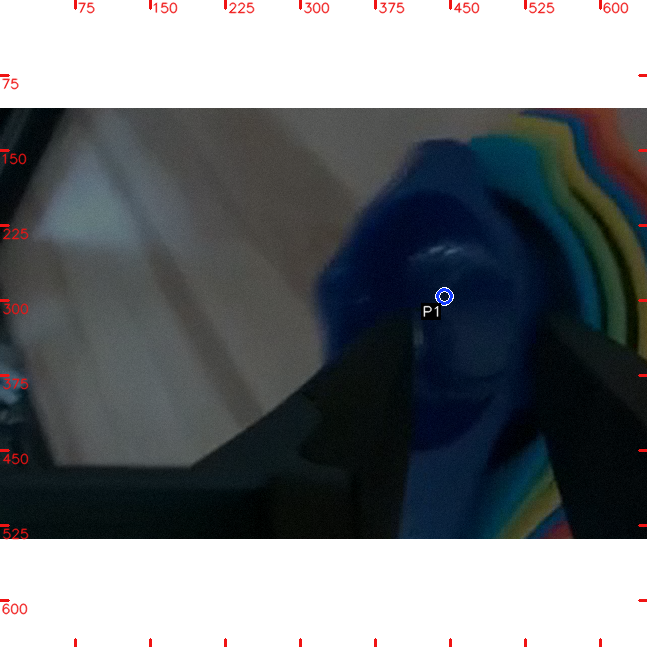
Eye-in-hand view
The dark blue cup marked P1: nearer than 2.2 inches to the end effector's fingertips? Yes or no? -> Yes
